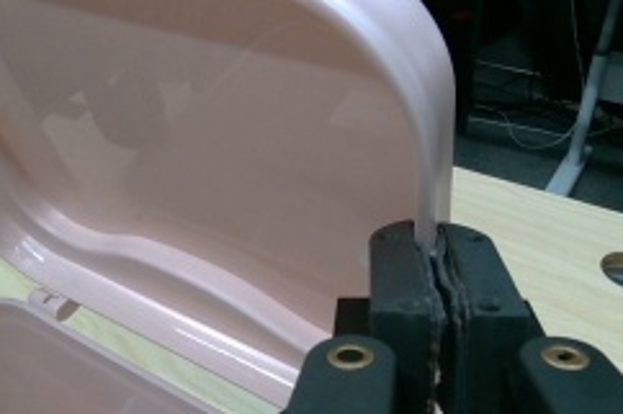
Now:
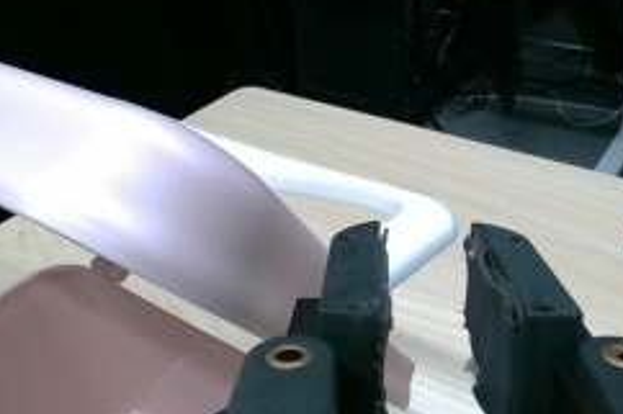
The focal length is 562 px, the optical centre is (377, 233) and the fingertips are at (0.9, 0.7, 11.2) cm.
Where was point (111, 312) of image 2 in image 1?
[49, 354]
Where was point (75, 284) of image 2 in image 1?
[8, 321]
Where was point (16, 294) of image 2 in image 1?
out of view
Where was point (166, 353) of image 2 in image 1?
[110, 399]
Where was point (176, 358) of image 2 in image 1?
[122, 404]
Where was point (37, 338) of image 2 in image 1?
out of view
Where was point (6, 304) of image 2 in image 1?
out of view
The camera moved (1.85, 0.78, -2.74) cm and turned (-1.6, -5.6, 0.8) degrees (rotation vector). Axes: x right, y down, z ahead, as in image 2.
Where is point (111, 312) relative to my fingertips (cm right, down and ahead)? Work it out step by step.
Same point in image 1: (49, 354)
Lens distortion: small
Corrected for the turn = (49, 354) rotated by (1.6, 5.6, -0.8) degrees = (122, 336)
Shift in y = 336 − 312 = 24 px
Pixels from centre = 336 − 233 = 103 px
Depth = (focal length × move down − pixels from centre × move ahead) / shift = (562 × 0.78 − 103 × (-2.74)) / 24 = (438.36 − (-282.22)) / 24 = 720.58 / 24 = 30.0 cm
Right of the camera = (x − centre x) × depth / focal length = (111 − 377) × 30.0 / 562 = -14.2 cm
Down from the camera = (y − centre y) × depth / focal length = (312 − 233) × 30.0 / 562 = 4.2 cm
From the fingertips = (right, down, depth) − fingertips = (-14.2, 4.2, 30.0) − (0.9, 0.7, 11.2) = (-15.1, 3.5, 18.8) cm
Between the fingers? no
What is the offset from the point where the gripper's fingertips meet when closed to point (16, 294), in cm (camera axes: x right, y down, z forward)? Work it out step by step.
Same point in image 1: out of view, so can't triangulate
Depth ≈ 27.9 cm
Right of the camera ≈ -18.1 cm
Down from the camera ≈ 3.1 cm
From the fingertips = (right, down, depth) − fingertips = (-18.1, 3.1, 27.9) − (0.9, 0.7, 11.2) = (-19.0, 2.4, 16.7) cm
Between the fingers? no
